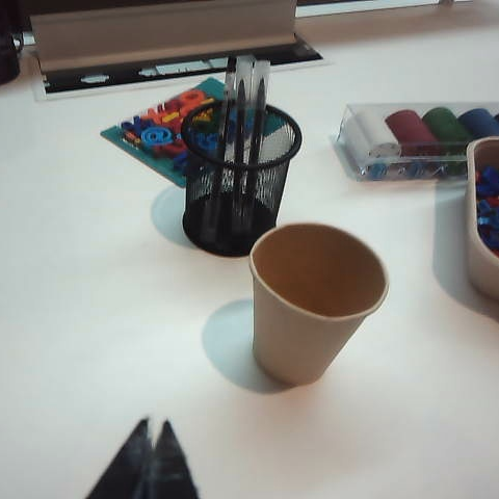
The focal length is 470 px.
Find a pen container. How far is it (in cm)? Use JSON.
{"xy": [244, 155], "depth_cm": 37.9}
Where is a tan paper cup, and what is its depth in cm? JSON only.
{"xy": [318, 280], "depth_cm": 31.4}
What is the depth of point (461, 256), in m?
0.404
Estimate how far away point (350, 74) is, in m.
0.625
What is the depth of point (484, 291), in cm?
36.8
